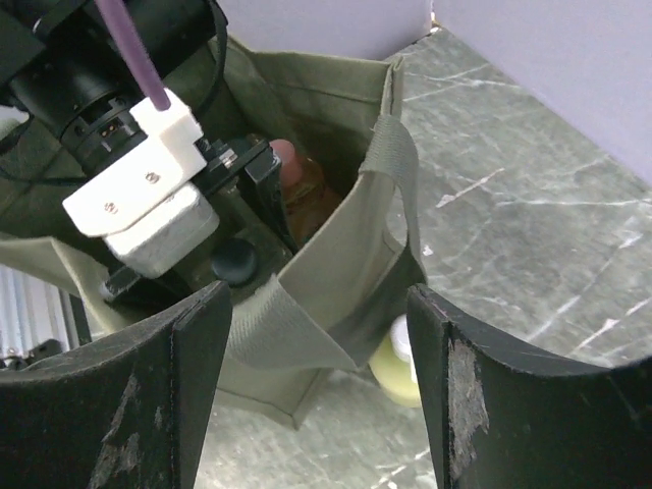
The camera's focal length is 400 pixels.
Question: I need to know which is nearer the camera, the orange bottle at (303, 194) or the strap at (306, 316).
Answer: The strap.

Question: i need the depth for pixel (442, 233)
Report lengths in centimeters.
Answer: 50.5 centimeters.

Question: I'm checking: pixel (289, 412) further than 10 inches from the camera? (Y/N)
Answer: Y.

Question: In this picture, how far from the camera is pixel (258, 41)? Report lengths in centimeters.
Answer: 57.4 centimeters.

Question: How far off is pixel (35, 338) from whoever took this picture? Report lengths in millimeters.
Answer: 542 millimeters.

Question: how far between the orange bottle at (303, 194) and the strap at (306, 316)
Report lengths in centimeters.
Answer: 18.8 centimeters.

